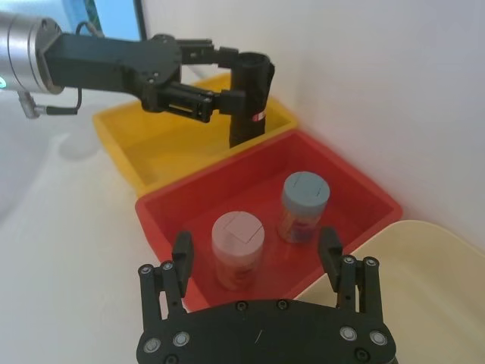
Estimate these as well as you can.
Measure the width of the grey-blue lid seen at [305, 195] from the image. Give it in cm. Number only.
4.6
Does the pink-lidded jar seen at [238, 231] fit in 2 cm of space side to side?
No.
Does the red-and-white sticker seen at [256, 117] or the grey-blue lid seen at [305, 195] sit farther from the camera?
red-and-white sticker
